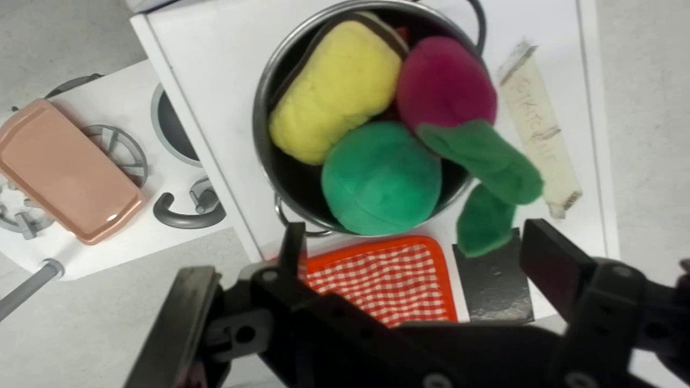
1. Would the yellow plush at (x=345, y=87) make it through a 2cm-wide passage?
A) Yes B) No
B) No
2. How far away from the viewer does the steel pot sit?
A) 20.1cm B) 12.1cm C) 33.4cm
A) 20.1cm
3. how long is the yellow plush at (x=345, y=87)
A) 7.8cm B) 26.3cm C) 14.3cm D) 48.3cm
A) 7.8cm
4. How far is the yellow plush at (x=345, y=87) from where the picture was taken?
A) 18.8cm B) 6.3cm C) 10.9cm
A) 18.8cm
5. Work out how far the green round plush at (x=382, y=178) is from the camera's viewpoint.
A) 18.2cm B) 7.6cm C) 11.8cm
A) 18.2cm
